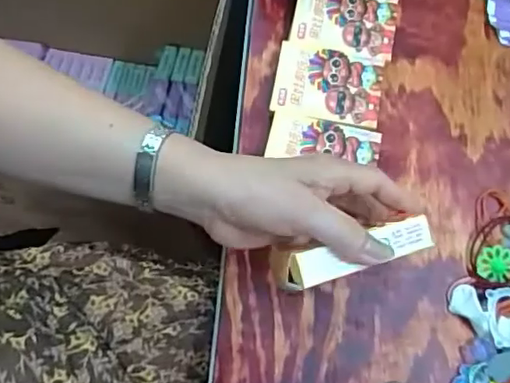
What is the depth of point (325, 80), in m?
0.478
